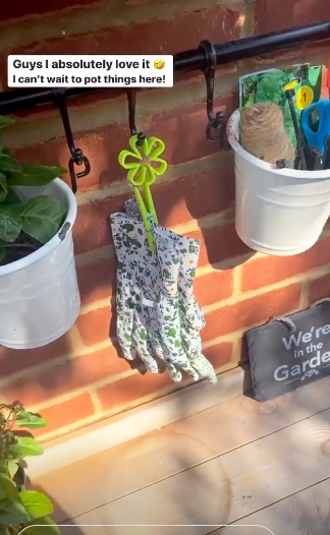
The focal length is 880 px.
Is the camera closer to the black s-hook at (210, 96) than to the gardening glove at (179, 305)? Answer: Yep.
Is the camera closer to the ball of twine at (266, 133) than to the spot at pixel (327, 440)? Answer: Yep.
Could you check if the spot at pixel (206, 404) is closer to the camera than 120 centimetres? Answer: Nope.
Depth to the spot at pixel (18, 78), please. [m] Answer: Roughly 1.074 metres.
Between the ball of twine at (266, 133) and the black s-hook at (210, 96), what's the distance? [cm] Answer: Roughly 9.2 centimetres.
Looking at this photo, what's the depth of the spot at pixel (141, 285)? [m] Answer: Roughly 1.391 metres.
